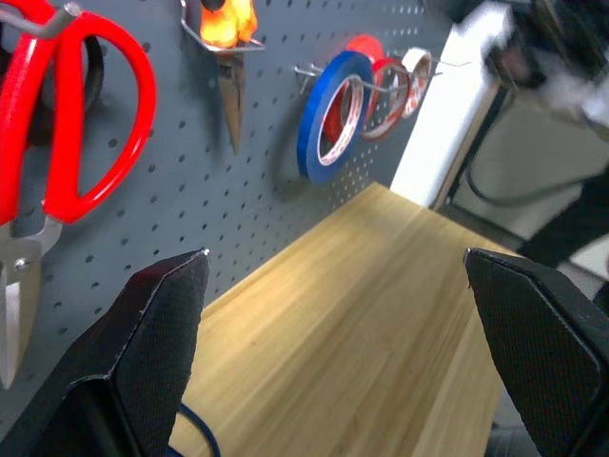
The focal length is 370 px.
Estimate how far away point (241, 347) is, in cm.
35.9
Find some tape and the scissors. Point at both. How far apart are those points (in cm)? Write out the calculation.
Tape: pixel (349, 67), depth ≈ 31.4 cm
Scissors: pixel (64, 207), depth ≈ 13.2 cm
Difference across the image ≈ 18.1 cm
Depth difference = 31.4 - 13.2 = 18.2 cm
Total distance = √(difference across the image² + depth difference²) = √(18.1² + 18.2²) = 25.7 cm
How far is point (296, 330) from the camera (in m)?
0.39
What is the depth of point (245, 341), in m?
0.36
